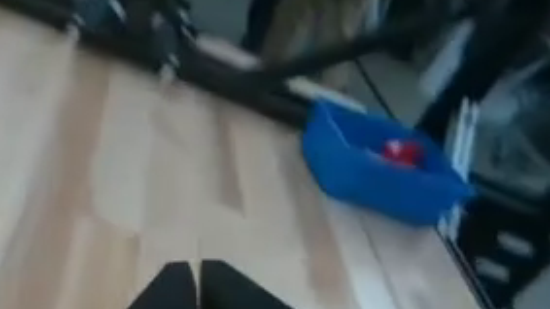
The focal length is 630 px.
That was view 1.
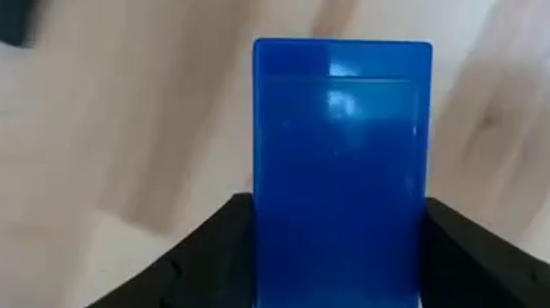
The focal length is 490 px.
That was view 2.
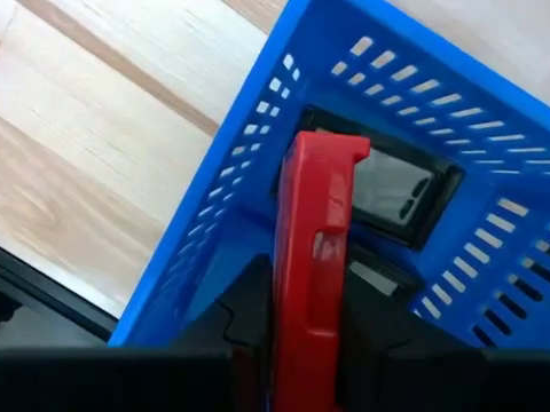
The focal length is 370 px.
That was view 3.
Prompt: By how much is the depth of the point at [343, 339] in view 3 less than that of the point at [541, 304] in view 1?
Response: 2889 millimeters

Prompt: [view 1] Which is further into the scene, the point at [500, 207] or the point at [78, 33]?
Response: the point at [500, 207]

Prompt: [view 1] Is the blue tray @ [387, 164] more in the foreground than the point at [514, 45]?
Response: yes

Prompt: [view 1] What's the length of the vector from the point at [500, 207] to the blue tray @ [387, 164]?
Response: 268 millimeters

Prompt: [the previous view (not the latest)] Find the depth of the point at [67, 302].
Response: 182 millimeters

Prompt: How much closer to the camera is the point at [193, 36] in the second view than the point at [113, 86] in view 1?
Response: 450 millimeters

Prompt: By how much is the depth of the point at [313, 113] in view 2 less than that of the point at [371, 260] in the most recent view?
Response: 58 millimeters

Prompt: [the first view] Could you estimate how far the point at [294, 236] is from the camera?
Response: 532 millimeters

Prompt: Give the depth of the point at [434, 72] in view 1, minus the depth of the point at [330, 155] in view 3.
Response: 677 millimeters

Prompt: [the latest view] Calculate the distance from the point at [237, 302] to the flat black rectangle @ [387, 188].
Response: 86 millimeters

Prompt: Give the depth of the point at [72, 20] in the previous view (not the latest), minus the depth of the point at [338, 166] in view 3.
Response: 75 millimeters

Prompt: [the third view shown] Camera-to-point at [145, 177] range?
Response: 155 millimeters

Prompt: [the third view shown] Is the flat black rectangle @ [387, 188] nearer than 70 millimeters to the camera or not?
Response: no

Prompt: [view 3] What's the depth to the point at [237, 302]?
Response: 74 millimeters

